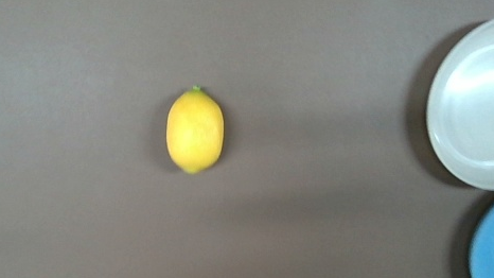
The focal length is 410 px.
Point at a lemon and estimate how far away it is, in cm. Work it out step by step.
Pixel: (194, 118)
Edges: (195, 86), (195, 172)
Size in the image = 172 - 86 = 86 px
Physical size ≈ 9.4 cm
Depth = focal length × physical size / size in the image = 410 × 9.4 / 86 = 44.8 cm
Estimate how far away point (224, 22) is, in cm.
45.8
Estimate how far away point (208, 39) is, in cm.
46.2
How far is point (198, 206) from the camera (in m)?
0.504
